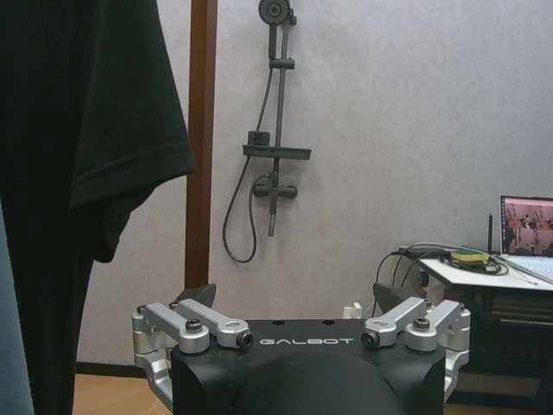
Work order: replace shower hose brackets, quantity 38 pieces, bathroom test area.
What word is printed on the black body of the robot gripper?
The word GALBOT is printed on it.
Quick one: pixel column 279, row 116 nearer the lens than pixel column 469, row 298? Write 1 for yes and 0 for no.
0
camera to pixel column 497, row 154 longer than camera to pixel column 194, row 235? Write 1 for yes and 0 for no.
1
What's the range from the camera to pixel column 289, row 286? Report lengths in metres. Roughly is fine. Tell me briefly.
Maybe 1.6 metres.
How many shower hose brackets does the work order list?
The work order lists 38 pieces.
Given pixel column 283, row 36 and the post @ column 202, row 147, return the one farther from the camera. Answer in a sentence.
Pixel column 283, row 36, it's more distant.
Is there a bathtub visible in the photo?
No, there is no bathtub in view.
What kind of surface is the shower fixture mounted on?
It is mounted on a pale grey wall.
